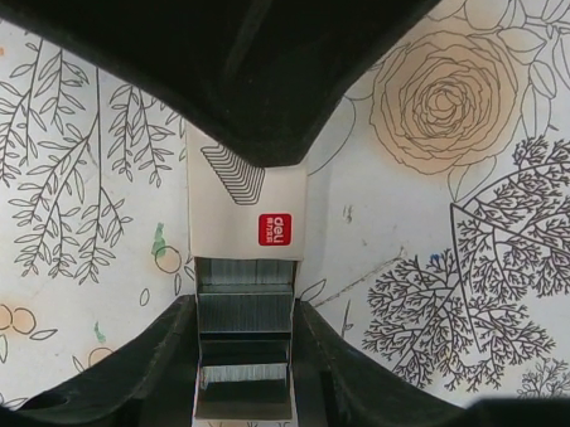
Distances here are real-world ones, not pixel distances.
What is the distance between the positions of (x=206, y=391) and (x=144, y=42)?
106 mm

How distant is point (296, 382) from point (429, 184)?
66mm

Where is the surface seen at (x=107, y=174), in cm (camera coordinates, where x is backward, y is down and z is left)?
(-13.8, -1.1, 5.0)

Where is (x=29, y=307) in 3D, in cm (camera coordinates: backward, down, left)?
(-14.7, 2.9, 8.0)

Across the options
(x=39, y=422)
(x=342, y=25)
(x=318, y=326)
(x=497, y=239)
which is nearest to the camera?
(x=39, y=422)

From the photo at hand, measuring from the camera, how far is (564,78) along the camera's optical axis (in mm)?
137

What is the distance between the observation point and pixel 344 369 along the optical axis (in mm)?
89

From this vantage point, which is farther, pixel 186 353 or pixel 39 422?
pixel 186 353

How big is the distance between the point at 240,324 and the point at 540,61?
0.347ft

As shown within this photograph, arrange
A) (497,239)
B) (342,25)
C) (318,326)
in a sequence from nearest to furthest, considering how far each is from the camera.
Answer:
(342,25), (318,326), (497,239)

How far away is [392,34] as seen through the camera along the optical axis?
0.078 m

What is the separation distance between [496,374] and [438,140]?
78 millimetres

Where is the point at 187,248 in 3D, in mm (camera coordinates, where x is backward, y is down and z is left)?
(-144, 11, 29)

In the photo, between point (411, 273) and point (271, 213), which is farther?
point (411, 273)

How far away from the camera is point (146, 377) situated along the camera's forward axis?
82mm

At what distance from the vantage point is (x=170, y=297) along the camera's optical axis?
0.485 feet

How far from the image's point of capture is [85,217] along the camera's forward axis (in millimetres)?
141

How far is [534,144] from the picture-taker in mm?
141

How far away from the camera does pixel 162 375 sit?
8.6 centimetres

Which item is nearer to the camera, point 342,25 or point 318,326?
point 342,25

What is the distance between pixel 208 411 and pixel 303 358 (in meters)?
0.044

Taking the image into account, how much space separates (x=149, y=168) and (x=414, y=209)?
7.6 cm

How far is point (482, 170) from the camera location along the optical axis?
0.142 metres
